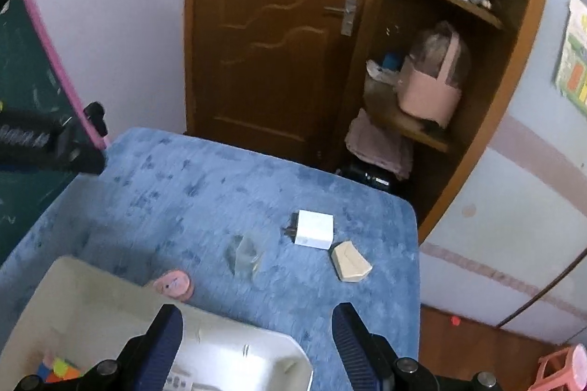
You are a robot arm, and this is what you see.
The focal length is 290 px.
Prompt: From the camera's view, which of left or right makes the statement 'the pink tape dispenser lies to the ___ of the beige block near 349,263' true? Answer in JSON.
Response: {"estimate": "left"}

Prompt: In a mirrored, selfie-style preview of this shot, which way from the pink tape dispenser is the white plug adapter: left or right? Answer in JSON.
Response: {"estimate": "left"}

